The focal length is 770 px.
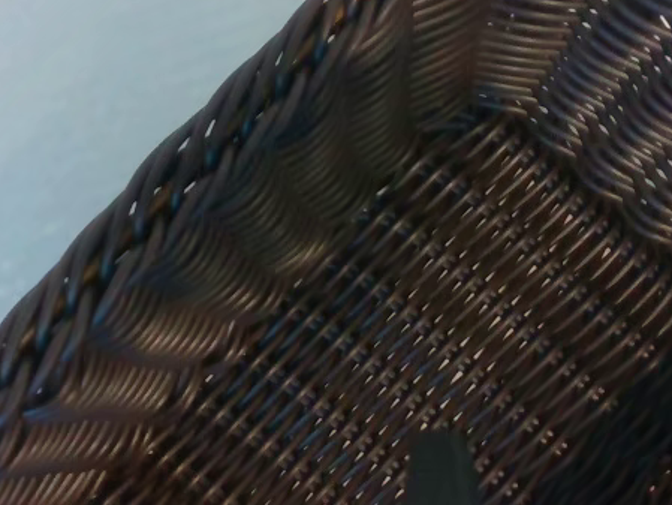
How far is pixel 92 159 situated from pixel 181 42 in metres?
0.048

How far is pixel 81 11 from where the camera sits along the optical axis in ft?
0.817

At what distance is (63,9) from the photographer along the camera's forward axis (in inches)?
9.79

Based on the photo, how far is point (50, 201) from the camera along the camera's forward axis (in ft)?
0.827

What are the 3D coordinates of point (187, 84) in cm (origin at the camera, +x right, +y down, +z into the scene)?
(-4.8, -5.5, 25.1)

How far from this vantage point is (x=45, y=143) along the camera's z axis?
25.1 centimetres

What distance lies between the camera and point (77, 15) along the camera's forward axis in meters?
0.249

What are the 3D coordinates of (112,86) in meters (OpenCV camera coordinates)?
(-0.073, -0.054, 0.250)

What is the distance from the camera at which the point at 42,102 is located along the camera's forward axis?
0.250m

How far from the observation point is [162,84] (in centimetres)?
25.1

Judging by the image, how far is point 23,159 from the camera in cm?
25.1

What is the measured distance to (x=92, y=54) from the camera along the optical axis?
250 mm

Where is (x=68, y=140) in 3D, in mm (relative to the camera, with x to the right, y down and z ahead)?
(-87, -37, 251)
